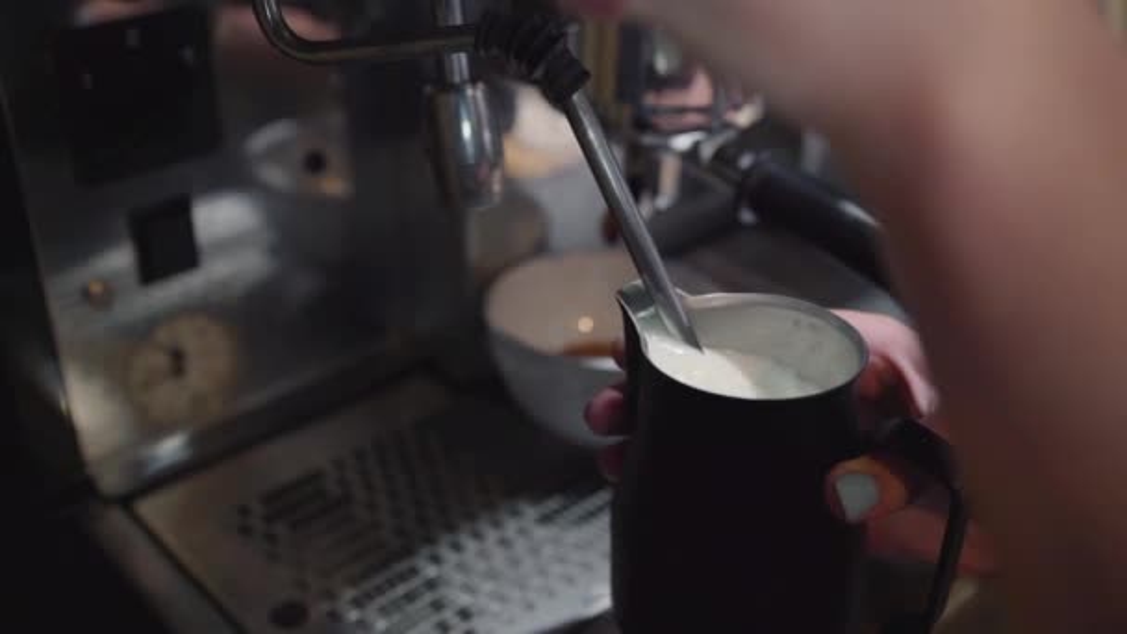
Check whether the width of the round gauge dial is under 0.04 meters. True or false?

false

open gripper how much for the metal pipe located at (629, 217), in meters?

0.008 meters

So how far away from us is the metal pipe located at (629, 217) in this picture, in meters?

0.657 meters

need width of the black plastic handle located at (814, 215)
Give it in meters.

0.025 meters

What is the Euclidean distance between the black plastic handle located at (814, 215) and the round gauge dial located at (184, 371), in meters?

0.319 meters

